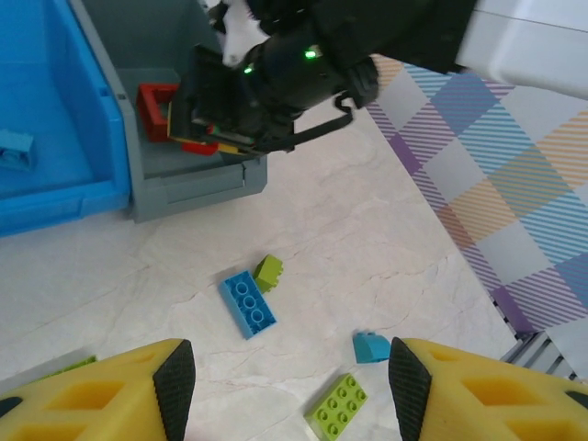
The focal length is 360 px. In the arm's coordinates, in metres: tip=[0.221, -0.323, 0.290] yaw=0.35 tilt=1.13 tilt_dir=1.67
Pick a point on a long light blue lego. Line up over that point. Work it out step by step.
Long light blue lego: pixel (240, 291)
Going straight down, the gripper lands at: (136, 438)
Gap right in the picture ≈ 0.072 m
Gap up in the picture ≈ 0.135 m
Picture right, in the arm's axes = (cos(yaw), sin(yaw)) = (cos(0.35), sin(0.35)) = (0.939, 0.343)
Picture up, in the arm's axes = (-sin(yaw), cos(yaw)) = (-0.343, 0.939)
Move = gap right · picture right + gap up · picture up = 0.072 · (0.939, 0.343) + 0.135 · (-0.343, 0.939) = (0.021, 0.151) m
Goal = tip + move = (0.221, -0.323) + (0.021, 0.151) = (0.242, -0.172) m
Length of the move = √(0.021² + 0.151²) = 0.152 m
Lined up before the move (within 0.02 m)? 0.152 ≥ 0.02, so no
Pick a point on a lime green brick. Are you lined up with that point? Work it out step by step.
Lime green brick: pixel (342, 401)
Going straight down, the gripper lands at: (136, 438)
Gap right in the picture ≈ 0.186 m
Gap up in the picture ≈ 0.035 m
Picture right, in the arm's axes = (cos(yaw), sin(yaw)) = (cos(0.35), sin(0.35)) = (0.939, 0.343)
Picture up, in the arm's axes = (-sin(yaw), cos(yaw)) = (-0.343, 0.939)
Move = gap right · picture right + gap up · picture up = 0.186 · (0.939, 0.343) + 0.035 · (-0.343, 0.939) = (0.163, 0.097) m
Goal = tip + move = (0.221, -0.323) + (0.163, 0.097) = (0.384, -0.226) m
Length of the move = √(0.163² + 0.097²) = 0.190 m
Lined up (within 0.02 m)? 0.190 ≥ 0.02, so no
